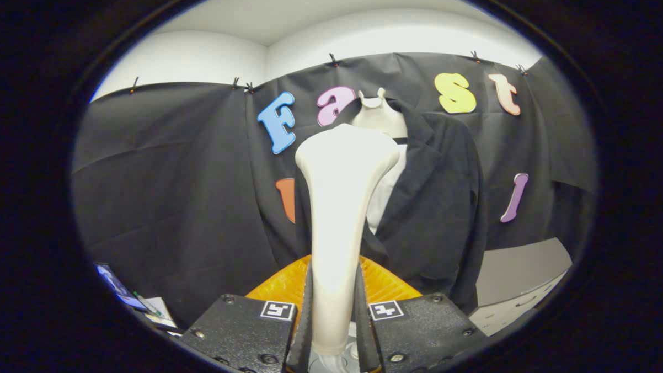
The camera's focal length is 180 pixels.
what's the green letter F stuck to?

The F is blue; it's on the black cloth.

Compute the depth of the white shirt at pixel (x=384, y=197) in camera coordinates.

Its depth is about 34.0 cm.

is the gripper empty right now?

No, it's holding a white object.

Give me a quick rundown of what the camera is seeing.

The gripper is holding a smooth white object with a wide top, right in front of a dark jacket over a white shirt on a stand. Behind that is a black cloth backdrop with colorful letters on it, and there's a light grey cabinet or box at the lower right.

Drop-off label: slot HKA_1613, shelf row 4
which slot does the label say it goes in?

It goes in slot HKA_1613.

